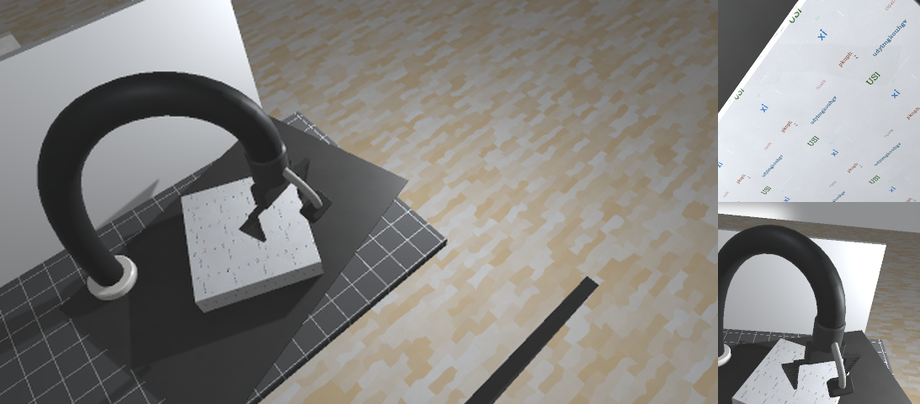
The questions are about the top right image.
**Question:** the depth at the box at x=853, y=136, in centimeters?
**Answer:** 17.7

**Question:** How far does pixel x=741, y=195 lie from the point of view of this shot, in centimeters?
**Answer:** 19.9

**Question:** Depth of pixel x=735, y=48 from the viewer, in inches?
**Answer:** 7.8

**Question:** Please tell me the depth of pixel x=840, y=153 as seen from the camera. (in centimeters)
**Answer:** 18.3

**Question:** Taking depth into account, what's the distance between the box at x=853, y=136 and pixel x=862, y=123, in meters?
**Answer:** 0.011

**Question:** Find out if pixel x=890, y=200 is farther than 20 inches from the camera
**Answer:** Nope.

